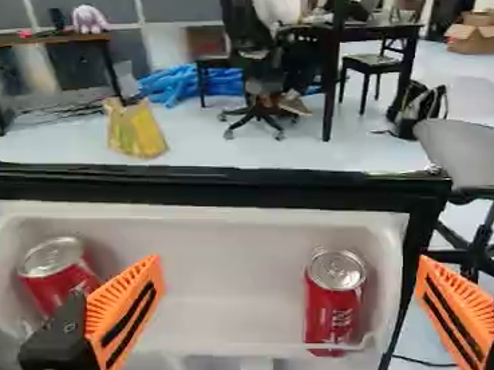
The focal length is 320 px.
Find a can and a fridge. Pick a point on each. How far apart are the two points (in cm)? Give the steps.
Can: pixel (335, 275), depth ≈ 28.9 cm
Fridge: pixel (233, 235), depth ≈ 31.6 cm
Offset in the image plane ≈ 10.2 cm
Depth offset = 31.6 - 28.9 = 2.7 cm
Total distance = √(offset in the image plane² + depth offset²) = √(10.2² + 2.7²) = 10.6 cm
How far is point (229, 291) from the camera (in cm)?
35.8
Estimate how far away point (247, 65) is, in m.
2.337
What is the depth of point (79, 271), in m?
0.308
